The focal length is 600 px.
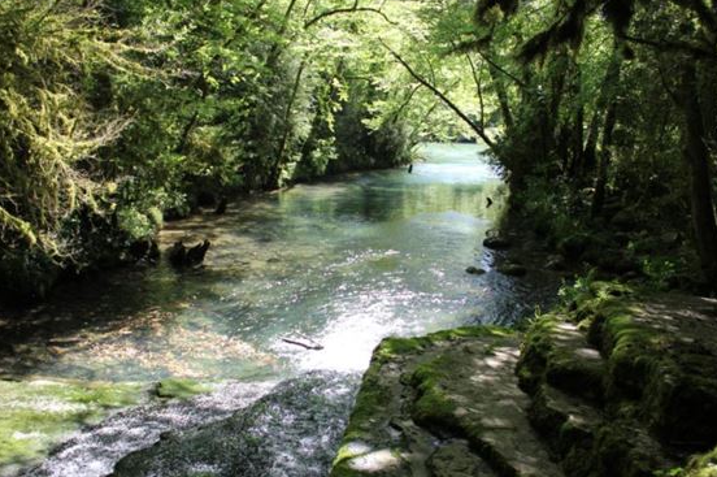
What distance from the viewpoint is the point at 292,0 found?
1952 cm

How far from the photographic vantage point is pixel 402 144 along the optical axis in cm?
4094

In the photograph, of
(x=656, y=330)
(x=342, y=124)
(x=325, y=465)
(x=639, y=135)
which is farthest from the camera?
(x=342, y=124)

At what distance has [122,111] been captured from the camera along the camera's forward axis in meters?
11.8

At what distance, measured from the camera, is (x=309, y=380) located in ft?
26.8

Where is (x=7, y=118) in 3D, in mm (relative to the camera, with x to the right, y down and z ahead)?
(-4682, -1594, 8008)

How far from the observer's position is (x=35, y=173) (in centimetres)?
859

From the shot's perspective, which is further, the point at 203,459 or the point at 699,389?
the point at 203,459

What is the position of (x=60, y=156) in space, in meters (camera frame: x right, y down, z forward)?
(-4.18, -1.15, 8.43)

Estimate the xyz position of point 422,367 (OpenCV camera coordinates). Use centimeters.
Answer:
(69, 139, 645)

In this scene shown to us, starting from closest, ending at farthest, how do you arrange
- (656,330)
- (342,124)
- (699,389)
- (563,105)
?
(699,389), (656,330), (563,105), (342,124)

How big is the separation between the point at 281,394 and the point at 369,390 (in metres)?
1.69

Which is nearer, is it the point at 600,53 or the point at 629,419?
the point at 629,419

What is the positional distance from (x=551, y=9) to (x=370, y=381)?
487 inches

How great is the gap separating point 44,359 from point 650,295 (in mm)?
8432

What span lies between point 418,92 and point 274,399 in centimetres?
2499

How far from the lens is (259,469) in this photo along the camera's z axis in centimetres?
576

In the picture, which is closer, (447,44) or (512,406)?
(512,406)

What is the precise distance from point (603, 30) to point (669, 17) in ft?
21.1

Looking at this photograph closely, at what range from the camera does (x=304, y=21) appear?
2085 centimetres

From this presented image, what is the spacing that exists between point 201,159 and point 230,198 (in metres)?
5.34

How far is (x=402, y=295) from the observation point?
12915 millimetres

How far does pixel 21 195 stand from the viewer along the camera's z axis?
8490 mm
